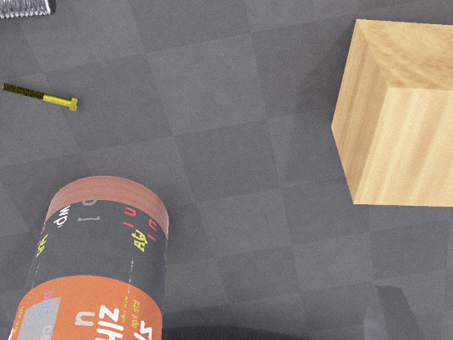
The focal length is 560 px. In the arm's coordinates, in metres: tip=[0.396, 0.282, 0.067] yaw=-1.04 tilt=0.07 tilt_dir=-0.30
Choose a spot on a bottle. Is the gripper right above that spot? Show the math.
Bottle: at (96, 274)
Spot straight below the gripper: (194, 40)
Gap right in the image ≈ -0.036 m
Gap up in the image ≈ -0.065 m
Image right, in the arm's axes = (cos(yaw), sin(yaw)) = (cos(-1.04), sin(-1.04)) = (0.506, -0.862)
Image up, in the arm's axes = (-sin(yaw), cos(yaw)) = (0.862, 0.506)
Move = gap right × image right + gap up × image up = -0.036 × (0.506, -0.862) + (-0.065) × (0.862, 0.506) = (-0.074, -0.002) m
Goal = tip + move = (0.396, 0.282) + (-0.074, -0.002) = (0.322, 0.280) m
Length of the move = √((-0.074)² + (-0.002)²) = 0.074 m
Lined up (within 0.02 m)? 0.074 ≥ 0.02, so no
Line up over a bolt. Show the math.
Bolt: at (42, 96)
Spot straight below the gripper: (194, 40)
Gap right in the image ≈ -0.057 m
Gap up in the image ≈ -0.021 m
Image right, in the arm's axes = (cos(yaw), sin(yaw)) = (cos(-1.04), sin(-1.04)) = (0.506, -0.862)
Image up, in the arm's axes = (-sin(yaw), cos(yaw)) = (0.862, 0.506)
Move = gap right × image right + gap up × image up = -0.057 × (0.506, -0.862) + (-0.021) × (0.862, 0.506) = (-0.047, 0.039) m
Goal = tip + move = (0.396, 0.282) + (-0.047, 0.039) = (0.349, 0.321) m
Length of the move = √((-0.047)² + 0.039²) = 0.061 m
Lined up to begin with (within 0.02 m)? 0.061 ≥ 0.02, so no
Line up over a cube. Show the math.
Cube: at (427, 114)
Spot straight below the gripper: (194, 40)
Gap right in the image ≈ 0.072 m
Gap up in the image ≈ 0.000 m
Image right, in the arm's axes = (cos(yaw), sin(yaw)) = (cos(-1.04), sin(-1.04)) = (0.506, -0.862)
Image up, in the arm's axes = (-sin(yaw), cos(yaw)) = (0.862, 0.506)
Move = gap right × image right + gap up × image up = 0.072 × (0.506, -0.862) + 0.000 × (0.862, 0.506) = (0.036, -0.062) m
Goal = tip + move = (0.396, 0.282) + (0.036, -0.062) = (0.432, 0.220) m
Length of the move = √(0.036² + (-0.062)²) = 0.072 m
Lined up to begin with (within 0.02 m)? 0.072 ≥ 0.02, so no
